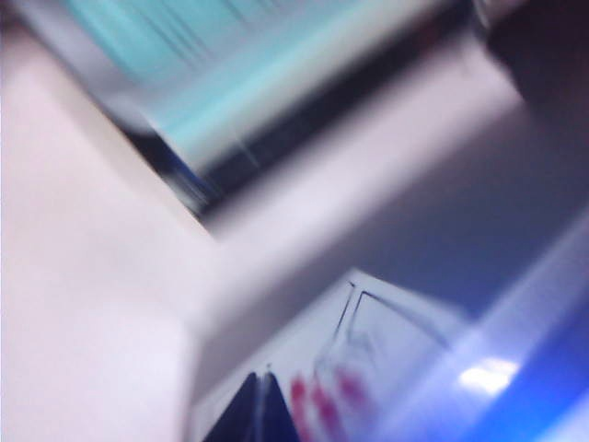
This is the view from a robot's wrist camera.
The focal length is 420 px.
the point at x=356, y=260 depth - 30.7 cm.
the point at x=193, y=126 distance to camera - 26.1 cm.
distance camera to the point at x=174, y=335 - 30.0 cm.
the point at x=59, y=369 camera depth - 29.1 cm.
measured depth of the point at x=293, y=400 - 28.9 cm.
